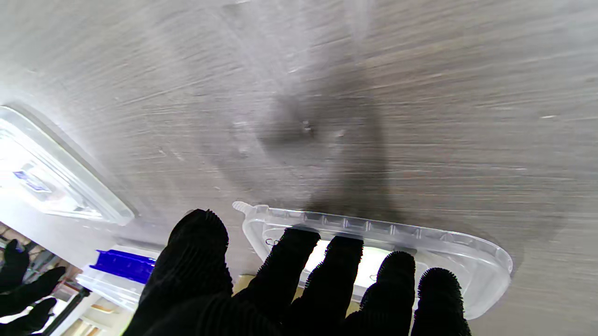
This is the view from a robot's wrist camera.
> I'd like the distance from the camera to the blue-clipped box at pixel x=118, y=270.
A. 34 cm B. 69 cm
A
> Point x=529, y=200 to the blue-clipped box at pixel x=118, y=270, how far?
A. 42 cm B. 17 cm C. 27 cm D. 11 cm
A
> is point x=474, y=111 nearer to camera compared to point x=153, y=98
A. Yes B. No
A
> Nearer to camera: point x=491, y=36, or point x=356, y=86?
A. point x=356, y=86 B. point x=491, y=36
B
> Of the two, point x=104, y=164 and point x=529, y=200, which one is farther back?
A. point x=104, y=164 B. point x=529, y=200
A
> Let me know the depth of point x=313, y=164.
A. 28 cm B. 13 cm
B
